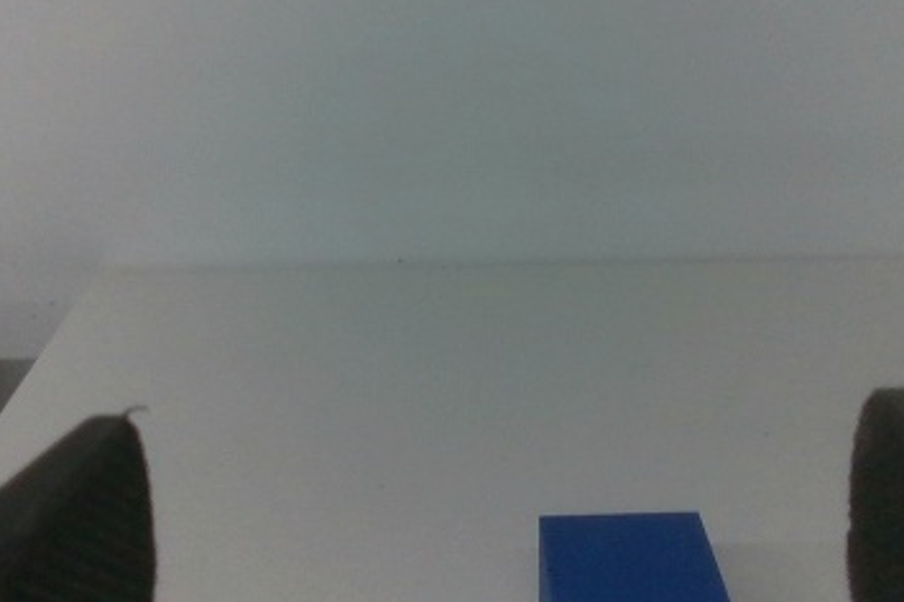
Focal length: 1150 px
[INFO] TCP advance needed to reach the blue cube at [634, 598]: 167mm
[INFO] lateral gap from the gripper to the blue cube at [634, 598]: Right by 45mm
